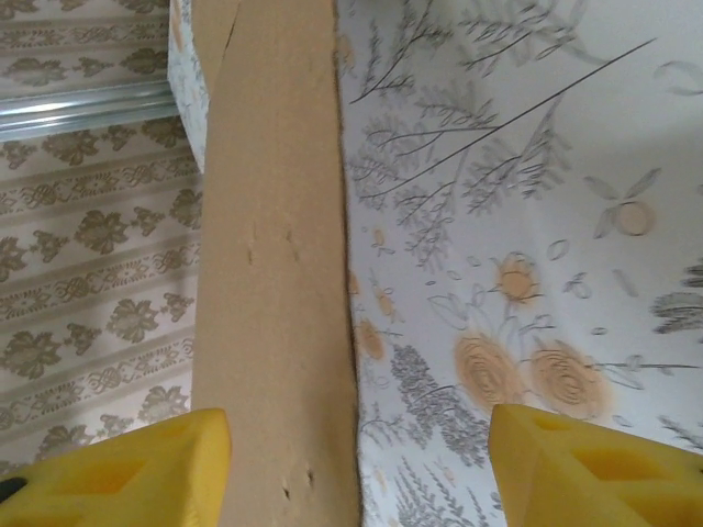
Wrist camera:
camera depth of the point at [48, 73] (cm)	55.2
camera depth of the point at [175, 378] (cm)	66.1
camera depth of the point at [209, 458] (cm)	8.2
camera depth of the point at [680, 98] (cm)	9.3
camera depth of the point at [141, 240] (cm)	66.0
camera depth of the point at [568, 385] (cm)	14.6
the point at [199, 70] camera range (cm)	45.4
